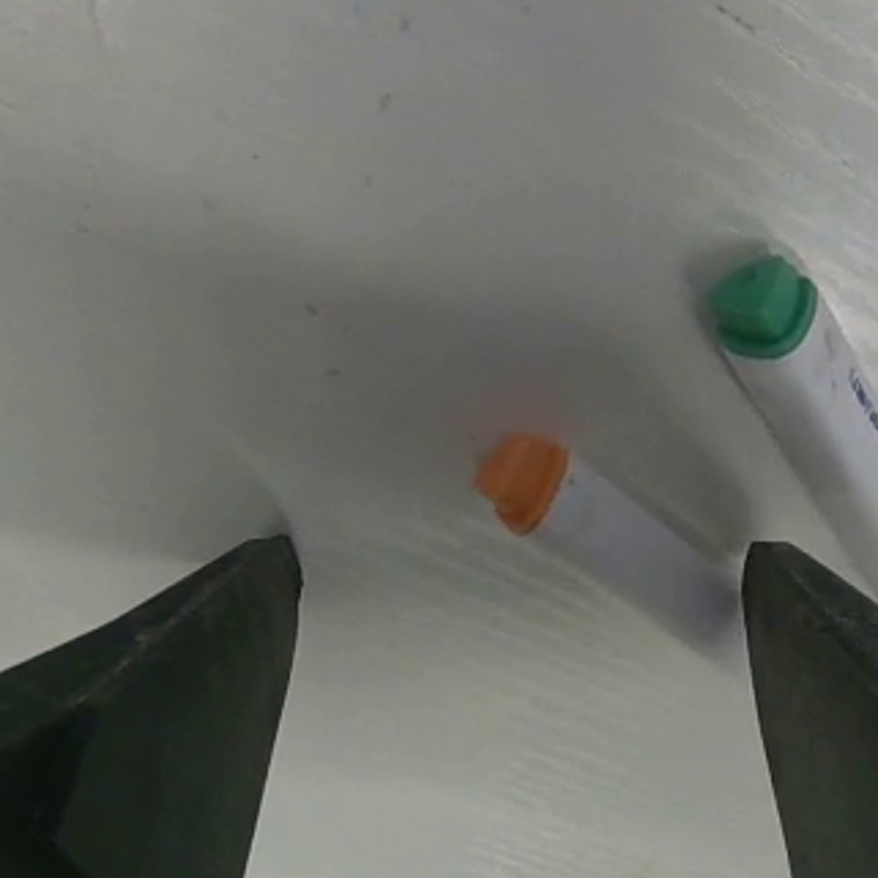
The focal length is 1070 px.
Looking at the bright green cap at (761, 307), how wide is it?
Probably around 1.2 centimeters.

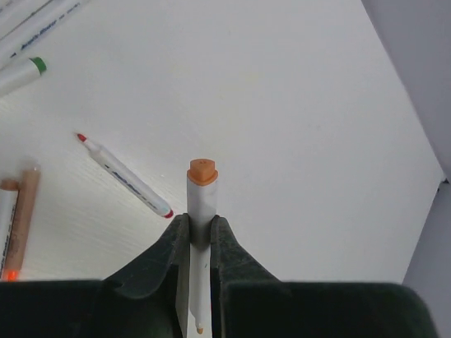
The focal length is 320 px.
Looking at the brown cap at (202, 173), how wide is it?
Probably around 1.2 centimeters.

